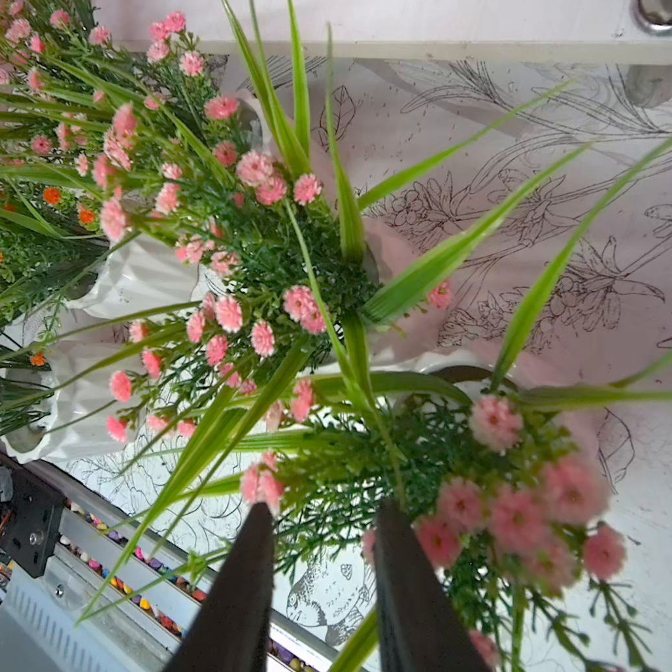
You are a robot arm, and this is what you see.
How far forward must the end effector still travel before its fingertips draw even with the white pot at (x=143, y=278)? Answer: Approx. 23.7 centimetres.
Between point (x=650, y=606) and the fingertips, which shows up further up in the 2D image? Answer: The fingertips.
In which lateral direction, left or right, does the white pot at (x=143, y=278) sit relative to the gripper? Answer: Left.
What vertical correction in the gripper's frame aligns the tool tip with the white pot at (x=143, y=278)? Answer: 6.3 centimetres down.
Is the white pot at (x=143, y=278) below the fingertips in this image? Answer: No.
